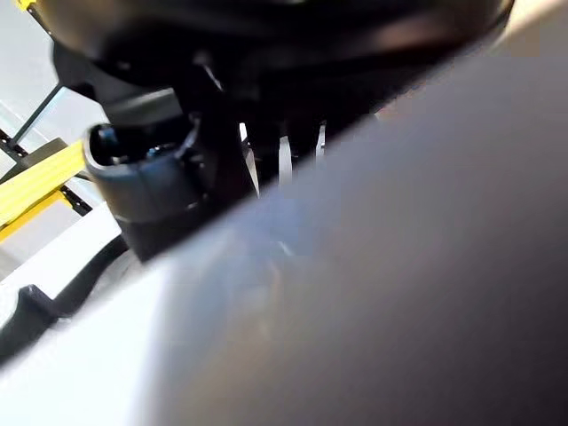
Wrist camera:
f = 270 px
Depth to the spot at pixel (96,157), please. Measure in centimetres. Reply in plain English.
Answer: Roughly 8.0 cm from the viewpoint.
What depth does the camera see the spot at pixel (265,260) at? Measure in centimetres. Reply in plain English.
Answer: I'd say 6.1 cm.
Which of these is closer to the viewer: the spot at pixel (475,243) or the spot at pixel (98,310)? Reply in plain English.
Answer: The spot at pixel (475,243) sits closer.
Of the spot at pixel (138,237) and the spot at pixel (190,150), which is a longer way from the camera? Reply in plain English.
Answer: The farther one is the spot at pixel (138,237).
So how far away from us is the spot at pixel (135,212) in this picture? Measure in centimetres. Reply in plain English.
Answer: Estimated at 8.7 cm.
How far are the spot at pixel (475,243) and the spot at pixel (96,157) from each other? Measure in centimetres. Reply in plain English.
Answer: Around 11.9 cm, point to point.
